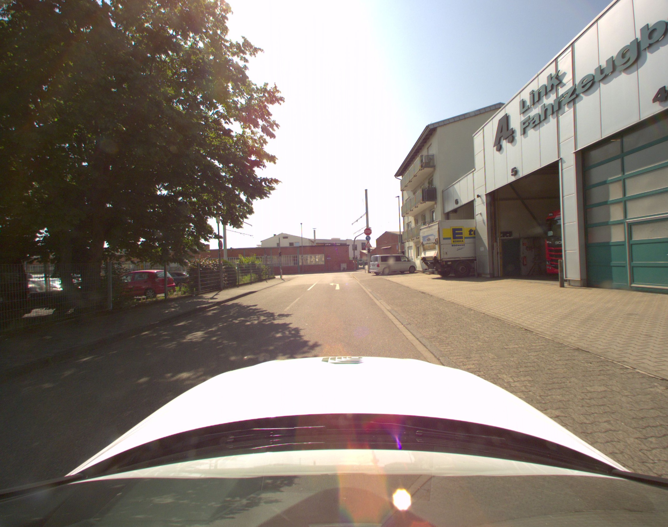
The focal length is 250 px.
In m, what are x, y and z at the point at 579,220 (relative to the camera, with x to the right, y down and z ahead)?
(8.48, -1.46, 8.81)

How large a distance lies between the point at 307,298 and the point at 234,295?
14.3 ft

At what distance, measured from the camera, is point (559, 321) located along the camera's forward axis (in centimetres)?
504

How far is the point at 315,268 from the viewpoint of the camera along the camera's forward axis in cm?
4872

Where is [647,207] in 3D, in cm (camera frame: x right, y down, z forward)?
(866, -151, 700)

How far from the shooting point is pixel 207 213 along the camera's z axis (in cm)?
1120

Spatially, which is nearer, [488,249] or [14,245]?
[14,245]

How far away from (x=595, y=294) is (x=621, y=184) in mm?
3475

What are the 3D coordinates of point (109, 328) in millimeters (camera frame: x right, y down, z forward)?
(-5694, 1638, 6222)

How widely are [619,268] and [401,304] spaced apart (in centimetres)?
679

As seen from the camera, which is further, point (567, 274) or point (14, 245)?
point (567, 274)

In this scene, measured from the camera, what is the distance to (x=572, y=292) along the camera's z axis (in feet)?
25.6

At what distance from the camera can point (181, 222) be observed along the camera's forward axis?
945cm

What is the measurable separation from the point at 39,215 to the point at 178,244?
5.50 metres

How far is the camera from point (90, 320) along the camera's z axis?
22.7 feet

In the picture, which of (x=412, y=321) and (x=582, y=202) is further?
(x=582, y=202)

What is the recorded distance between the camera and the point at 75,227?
247 inches

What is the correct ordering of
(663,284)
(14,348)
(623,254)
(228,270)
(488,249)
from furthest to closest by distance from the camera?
(228,270) > (488,249) > (623,254) > (663,284) > (14,348)

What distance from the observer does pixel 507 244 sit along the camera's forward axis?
1493 cm

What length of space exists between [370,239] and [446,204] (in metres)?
11.1

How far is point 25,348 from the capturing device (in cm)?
482

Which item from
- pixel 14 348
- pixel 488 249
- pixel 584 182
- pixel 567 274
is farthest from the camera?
pixel 488 249

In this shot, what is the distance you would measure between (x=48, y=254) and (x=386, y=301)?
10.6 m
